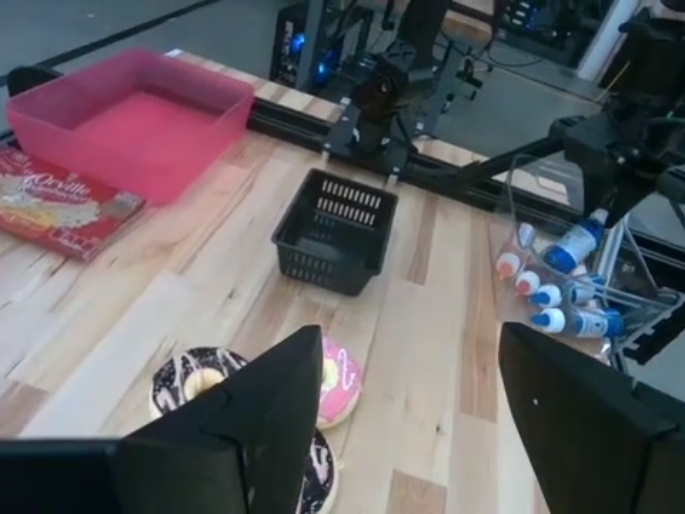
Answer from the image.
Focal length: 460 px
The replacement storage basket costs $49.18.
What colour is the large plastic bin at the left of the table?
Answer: The large plastic bin is pink.
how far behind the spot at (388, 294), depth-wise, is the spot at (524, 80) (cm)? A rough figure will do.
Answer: 364
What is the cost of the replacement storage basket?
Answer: $49.18
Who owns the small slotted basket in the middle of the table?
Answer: The photo can't show who owns the basket, so I can't tell.
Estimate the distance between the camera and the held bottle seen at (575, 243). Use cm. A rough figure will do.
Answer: 52
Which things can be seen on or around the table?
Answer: There are doughnuts, a slotted basket, a large plastic bin, a red box with Orville on it, bottles in a wire-framed holder, and robot arm parts.
